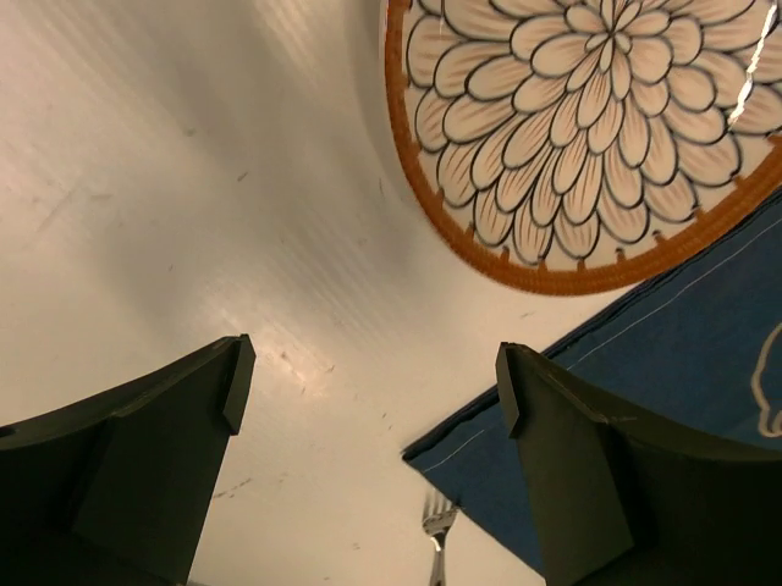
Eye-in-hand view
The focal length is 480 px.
Would rotating the camera to the left push the plate @ column 584, row 141 further from the centre of view?
yes
Compared with the left side of the image, does the right side show less or more of the plate @ column 584, row 141?
more
Which image half, right or left, should the arm drop a lid in so it is on the other side from the part of the blue cloth @ column 677, row 347?
left
